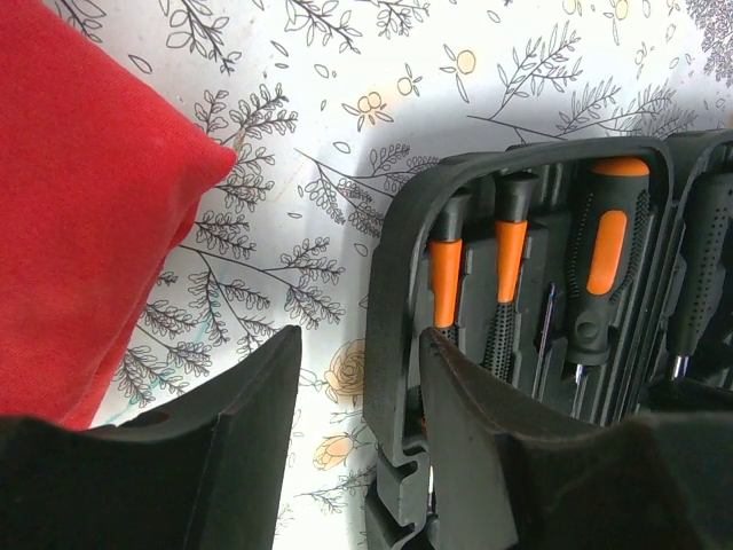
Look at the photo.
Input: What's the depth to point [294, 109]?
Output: 5.3 in
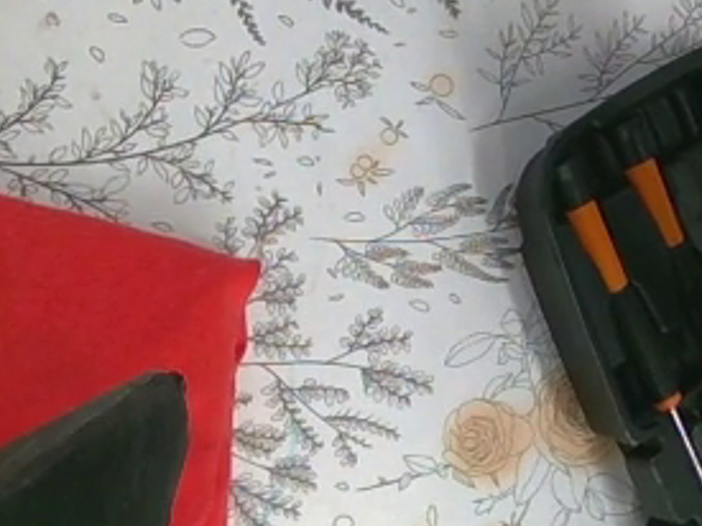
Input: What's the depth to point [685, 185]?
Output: 13.6 in
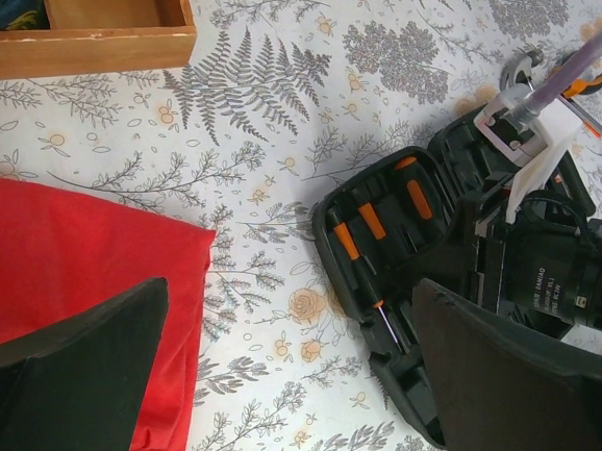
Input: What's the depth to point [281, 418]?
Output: 12.6 in
